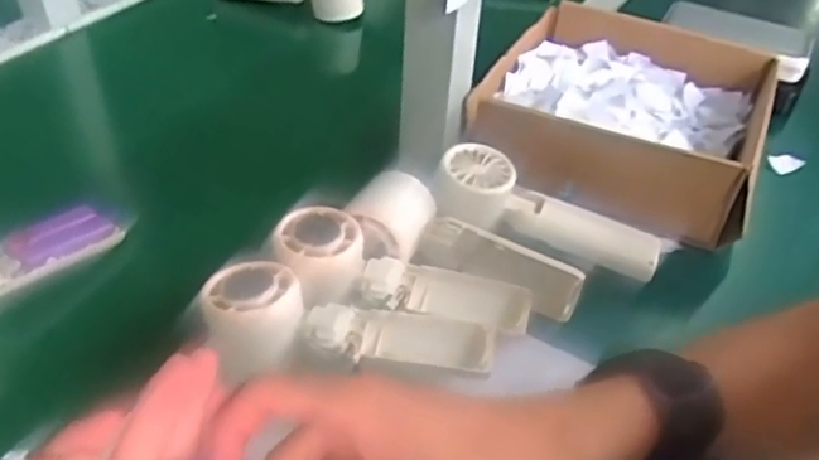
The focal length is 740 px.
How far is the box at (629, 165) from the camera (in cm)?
62.0
